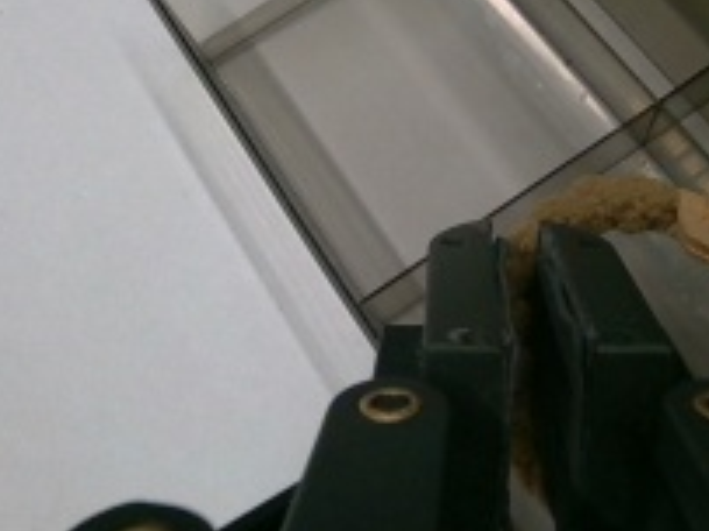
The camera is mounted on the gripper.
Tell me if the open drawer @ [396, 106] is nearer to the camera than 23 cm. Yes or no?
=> Yes
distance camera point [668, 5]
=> Roughly 16 cm
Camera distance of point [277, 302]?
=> Roughly 15 cm
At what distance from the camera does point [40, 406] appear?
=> Roughly 16 cm
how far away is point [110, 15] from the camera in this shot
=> Roughly 18 cm
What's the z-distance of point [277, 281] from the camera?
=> Roughly 16 cm
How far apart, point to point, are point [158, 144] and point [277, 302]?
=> Roughly 5 cm
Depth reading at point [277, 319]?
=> Roughly 15 cm
